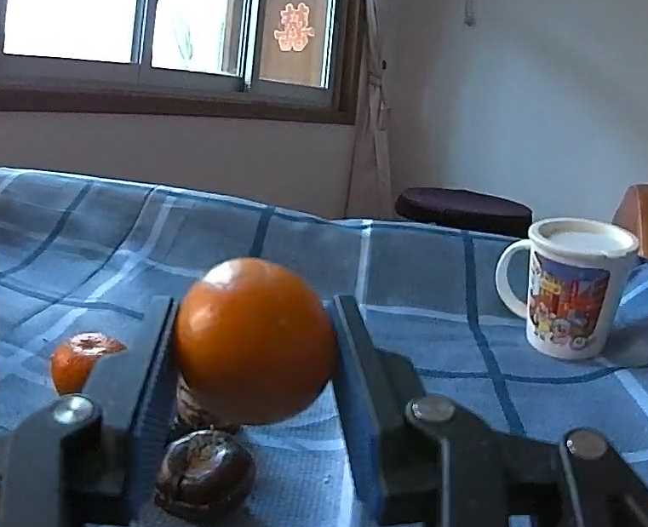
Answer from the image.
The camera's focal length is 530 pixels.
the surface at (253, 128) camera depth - 1974 millimeters
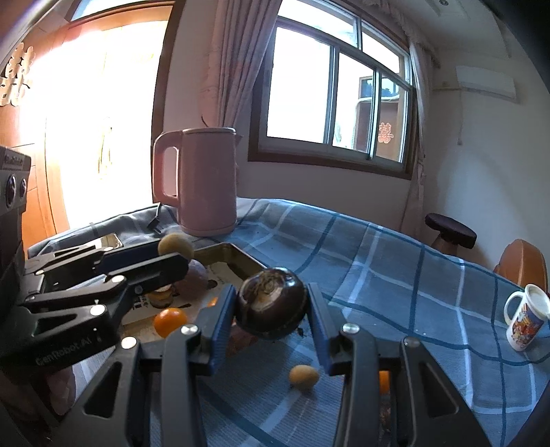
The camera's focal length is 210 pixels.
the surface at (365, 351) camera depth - 62 millimeters
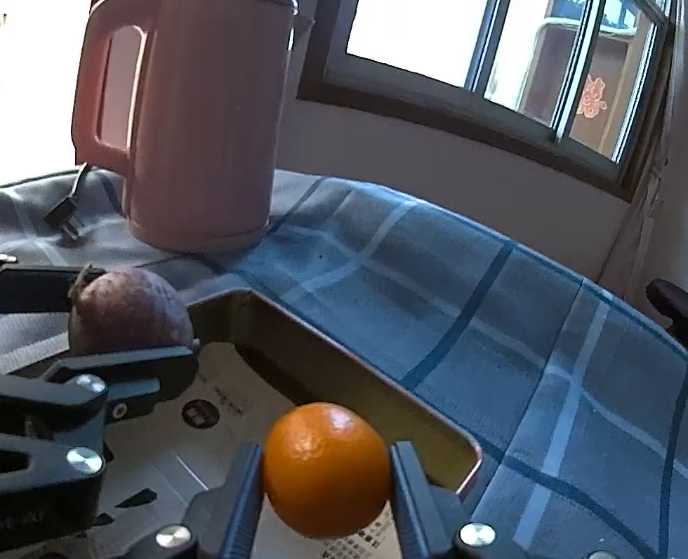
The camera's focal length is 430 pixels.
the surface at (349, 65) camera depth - 1111 millimeters
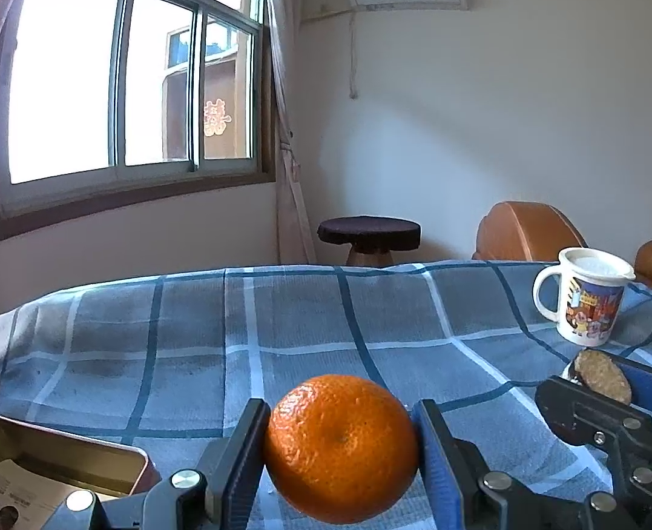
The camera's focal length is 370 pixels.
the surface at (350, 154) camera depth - 2535 millimeters
